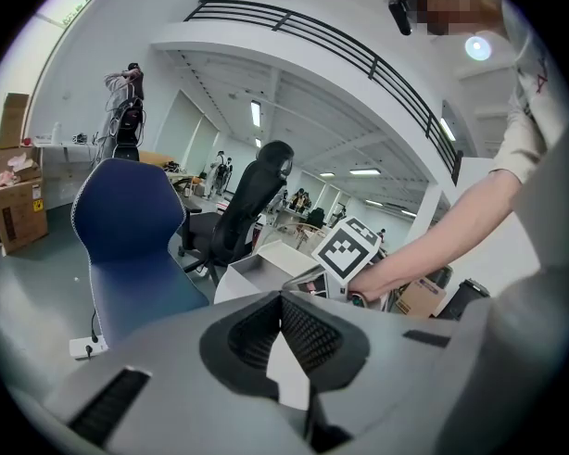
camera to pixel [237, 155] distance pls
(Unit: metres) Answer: I'd say 4.863 m.
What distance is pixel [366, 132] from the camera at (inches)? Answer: Roughly 84.7 in.
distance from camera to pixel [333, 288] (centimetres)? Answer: Around 18.8 cm.
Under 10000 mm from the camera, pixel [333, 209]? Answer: Yes.
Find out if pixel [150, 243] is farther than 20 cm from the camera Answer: Yes.
